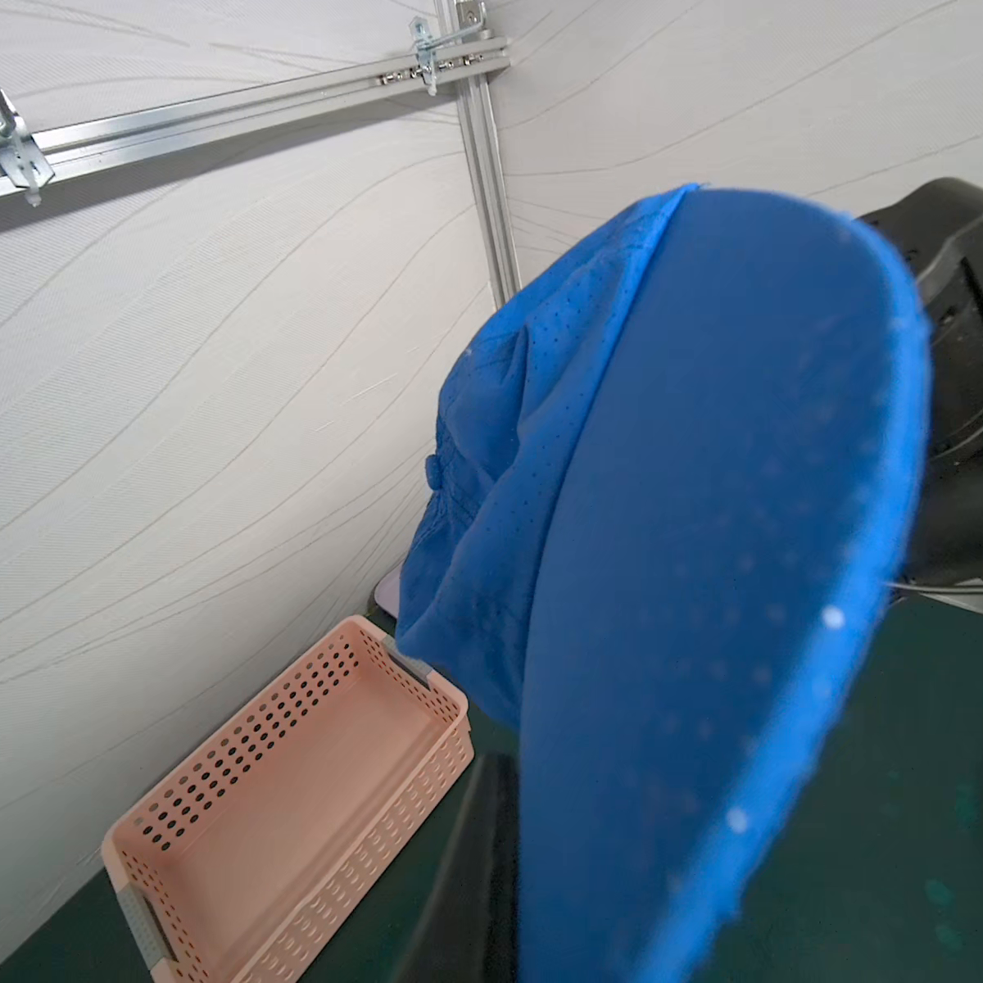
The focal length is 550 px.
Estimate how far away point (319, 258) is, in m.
0.606
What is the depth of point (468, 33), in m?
0.639
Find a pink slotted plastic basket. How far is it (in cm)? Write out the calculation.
Location: (244, 858)
Opposite edges: (211, 736), (363, 894)
Span in pixels = sqrt((363 - 211)^2 + (894 - 736)^2) = 219 px
True span: about 21.5 cm
Depth = focal length * true span / span in pixels = 550 * 21.5 / 219 = 54.0 cm
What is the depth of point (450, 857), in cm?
6.9
